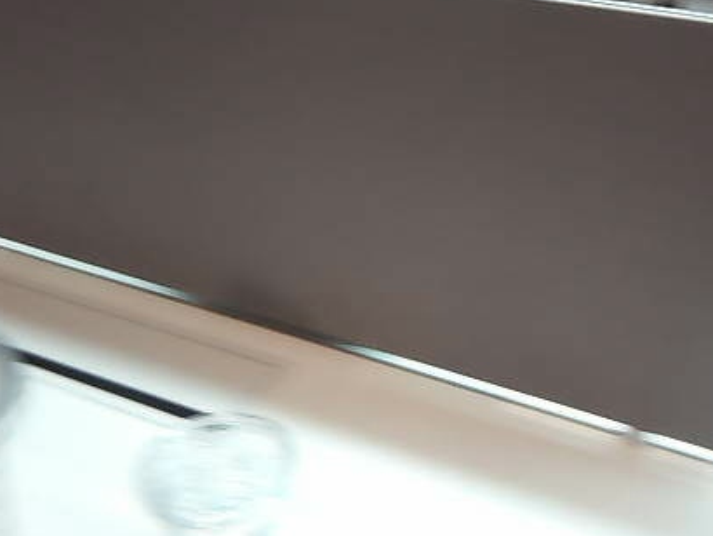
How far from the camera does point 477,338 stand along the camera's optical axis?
659 millimetres

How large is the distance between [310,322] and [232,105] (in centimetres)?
21.0

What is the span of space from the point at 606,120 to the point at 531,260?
0.409 ft

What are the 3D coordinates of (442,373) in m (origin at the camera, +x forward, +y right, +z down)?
(0.727, 0.080, 0.098)

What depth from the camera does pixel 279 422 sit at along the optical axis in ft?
2.212

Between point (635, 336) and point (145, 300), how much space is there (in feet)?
1.620

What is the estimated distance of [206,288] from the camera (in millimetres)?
786

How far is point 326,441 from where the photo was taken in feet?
2.141

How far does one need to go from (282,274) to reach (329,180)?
120 mm

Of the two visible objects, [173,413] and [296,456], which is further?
[173,413]

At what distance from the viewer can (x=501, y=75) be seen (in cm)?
53.4

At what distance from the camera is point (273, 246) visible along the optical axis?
0.715 metres

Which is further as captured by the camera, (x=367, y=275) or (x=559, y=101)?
(x=367, y=275)

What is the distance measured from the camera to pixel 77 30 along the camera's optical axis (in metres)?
0.692

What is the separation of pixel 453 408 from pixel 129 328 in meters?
0.328

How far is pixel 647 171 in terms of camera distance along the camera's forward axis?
519mm

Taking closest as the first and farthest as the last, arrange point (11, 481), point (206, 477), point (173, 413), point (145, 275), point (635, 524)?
point (206, 477)
point (635, 524)
point (11, 481)
point (173, 413)
point (145, 275)

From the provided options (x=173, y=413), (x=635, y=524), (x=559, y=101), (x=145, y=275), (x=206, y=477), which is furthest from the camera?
(x=145, y=275)

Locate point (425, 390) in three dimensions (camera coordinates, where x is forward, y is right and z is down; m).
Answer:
(0.706, 0.062, 0.111)

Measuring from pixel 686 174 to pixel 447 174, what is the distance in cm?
17.0

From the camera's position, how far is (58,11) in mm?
691

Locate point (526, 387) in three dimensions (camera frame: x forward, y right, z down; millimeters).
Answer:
(661, 144, 102)

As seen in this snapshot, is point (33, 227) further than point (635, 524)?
Yes
